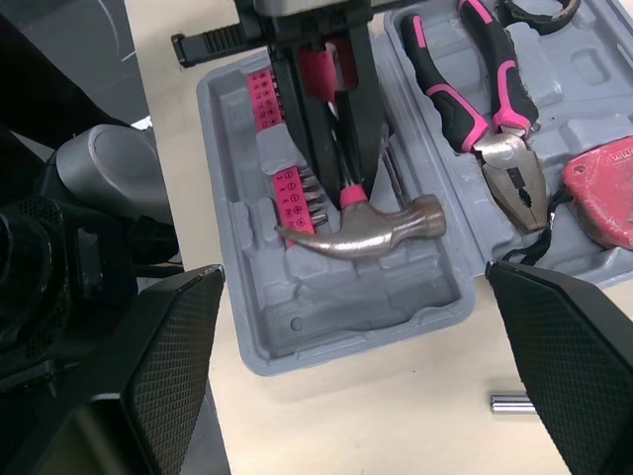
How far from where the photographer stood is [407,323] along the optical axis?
0.186m

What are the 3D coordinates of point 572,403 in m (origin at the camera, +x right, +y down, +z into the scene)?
(0.045, 0.029, 0.069)

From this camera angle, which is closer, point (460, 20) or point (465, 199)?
point (465, 199)

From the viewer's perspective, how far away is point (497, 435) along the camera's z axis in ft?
0.588

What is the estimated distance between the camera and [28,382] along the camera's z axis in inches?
11.05

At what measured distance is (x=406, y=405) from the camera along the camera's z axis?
19.1 centimetres

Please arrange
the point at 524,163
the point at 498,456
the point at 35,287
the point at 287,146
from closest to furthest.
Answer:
the point at 498,456 < the point at 524,163 < the point at 287,146 < the point at 35,287

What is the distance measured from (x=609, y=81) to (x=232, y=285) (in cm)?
23.5

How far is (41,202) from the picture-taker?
301 millimetres

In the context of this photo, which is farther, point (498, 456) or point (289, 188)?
point (289, 188)

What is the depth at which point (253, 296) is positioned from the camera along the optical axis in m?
0.212

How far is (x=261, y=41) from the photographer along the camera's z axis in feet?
0.505

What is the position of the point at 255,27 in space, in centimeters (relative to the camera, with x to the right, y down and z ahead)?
(-2.4, -8.0, 14.6)

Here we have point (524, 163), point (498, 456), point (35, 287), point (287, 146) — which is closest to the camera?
point (498, 456)

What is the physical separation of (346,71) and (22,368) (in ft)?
0.985

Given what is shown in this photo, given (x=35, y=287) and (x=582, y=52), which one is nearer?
(x=582, y=52)

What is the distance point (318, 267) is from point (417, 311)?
0.055m

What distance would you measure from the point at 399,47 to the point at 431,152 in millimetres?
79

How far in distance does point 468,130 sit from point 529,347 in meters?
0.155

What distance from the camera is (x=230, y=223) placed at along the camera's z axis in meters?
0.223

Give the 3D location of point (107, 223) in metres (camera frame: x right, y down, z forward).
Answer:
(-0.186, -0.014, 0.341)

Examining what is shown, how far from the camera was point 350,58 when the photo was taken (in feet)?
0.494

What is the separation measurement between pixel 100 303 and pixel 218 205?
0.146 meters
